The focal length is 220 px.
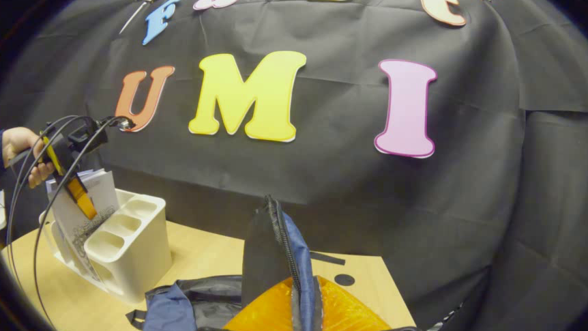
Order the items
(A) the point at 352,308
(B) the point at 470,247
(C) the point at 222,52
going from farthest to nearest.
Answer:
1. (C) the point at 222,52
2. (B) the point at 470,247
3. (A) the point at 352,308

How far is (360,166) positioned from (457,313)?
756 mm

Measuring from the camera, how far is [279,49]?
2.017ft

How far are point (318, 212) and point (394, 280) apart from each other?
377 mm

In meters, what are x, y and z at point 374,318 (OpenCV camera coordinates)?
(0.036, 0.075, 0.072)

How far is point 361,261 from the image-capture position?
2.037ft

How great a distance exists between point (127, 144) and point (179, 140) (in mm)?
272

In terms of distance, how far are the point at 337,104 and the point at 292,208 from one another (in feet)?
1.142

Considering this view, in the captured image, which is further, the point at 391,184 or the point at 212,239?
the point at 212,239

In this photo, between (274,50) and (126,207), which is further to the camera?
(274,50)

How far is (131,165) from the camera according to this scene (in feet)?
2.363

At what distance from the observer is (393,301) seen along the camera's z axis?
418 mm

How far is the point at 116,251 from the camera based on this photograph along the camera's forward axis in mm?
318

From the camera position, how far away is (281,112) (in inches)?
24.34

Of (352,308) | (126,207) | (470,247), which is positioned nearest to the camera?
(352,308)

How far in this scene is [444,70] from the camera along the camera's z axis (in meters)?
0.484

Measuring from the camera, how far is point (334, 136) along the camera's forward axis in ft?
1.905

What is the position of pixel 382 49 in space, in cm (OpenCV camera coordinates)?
(25.0, -40.2, 54.7)

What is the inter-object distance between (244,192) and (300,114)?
29.7cm

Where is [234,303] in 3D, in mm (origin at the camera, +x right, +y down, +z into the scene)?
(-124, 304, 354)

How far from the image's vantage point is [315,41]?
594 mm

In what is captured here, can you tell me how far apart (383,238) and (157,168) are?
810 millimetres
